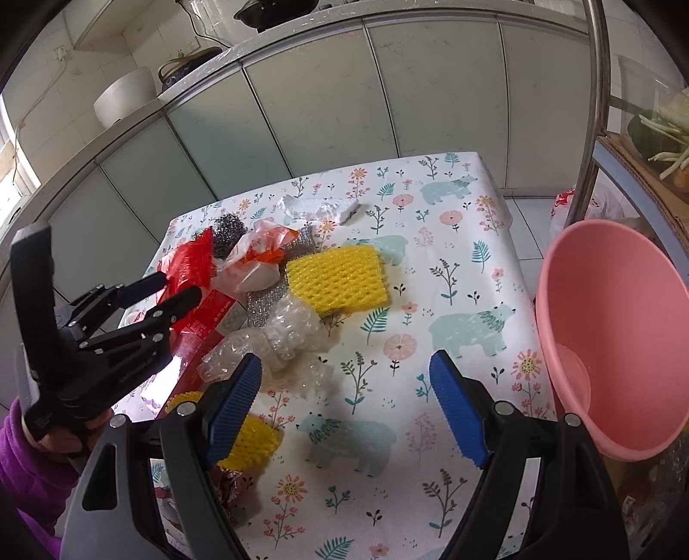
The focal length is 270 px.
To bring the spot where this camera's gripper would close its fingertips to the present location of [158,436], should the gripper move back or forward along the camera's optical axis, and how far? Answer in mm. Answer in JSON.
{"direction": "back", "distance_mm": 75}

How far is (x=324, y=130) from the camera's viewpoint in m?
0.771

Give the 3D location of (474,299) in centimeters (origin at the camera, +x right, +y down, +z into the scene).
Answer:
(9.8, 1.1, 18.6)

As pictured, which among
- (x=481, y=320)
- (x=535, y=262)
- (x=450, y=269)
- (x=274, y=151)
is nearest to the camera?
(x=481, y=320)

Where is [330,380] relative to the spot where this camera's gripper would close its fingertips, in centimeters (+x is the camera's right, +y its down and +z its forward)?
(-1.2, 3.2, 5.2)

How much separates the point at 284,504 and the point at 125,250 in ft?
2.730

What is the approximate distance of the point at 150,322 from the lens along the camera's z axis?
13.7 cm

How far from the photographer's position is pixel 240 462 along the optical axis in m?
0.130

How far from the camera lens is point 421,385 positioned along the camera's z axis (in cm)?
16.1

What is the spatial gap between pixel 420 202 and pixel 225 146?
882 mm

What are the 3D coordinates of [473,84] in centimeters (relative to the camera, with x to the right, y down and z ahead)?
(38.2, -60.0, 56.1)

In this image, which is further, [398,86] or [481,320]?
[398,86]

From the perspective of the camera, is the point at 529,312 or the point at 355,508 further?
the point at 529,312

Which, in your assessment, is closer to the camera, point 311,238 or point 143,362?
point 143,362

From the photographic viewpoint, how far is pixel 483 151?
741 millimetres

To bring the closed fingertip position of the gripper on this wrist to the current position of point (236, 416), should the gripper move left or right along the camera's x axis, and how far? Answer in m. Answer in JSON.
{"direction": "left", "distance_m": 0.039}

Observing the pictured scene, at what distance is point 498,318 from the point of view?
0.169 m

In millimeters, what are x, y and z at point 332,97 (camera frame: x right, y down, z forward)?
(-42, -576, 672)

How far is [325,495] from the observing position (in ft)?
0.420

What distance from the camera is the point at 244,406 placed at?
0.086 m

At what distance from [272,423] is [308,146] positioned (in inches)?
34.44

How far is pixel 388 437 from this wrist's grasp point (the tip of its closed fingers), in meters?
0.066

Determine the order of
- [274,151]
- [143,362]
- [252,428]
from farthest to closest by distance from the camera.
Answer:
1. [274,151]
2. [252,428]
3. [143,362]

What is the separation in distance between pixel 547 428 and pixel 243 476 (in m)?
0.189

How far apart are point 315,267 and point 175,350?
6.07 inches

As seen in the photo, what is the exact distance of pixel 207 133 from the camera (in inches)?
30.48
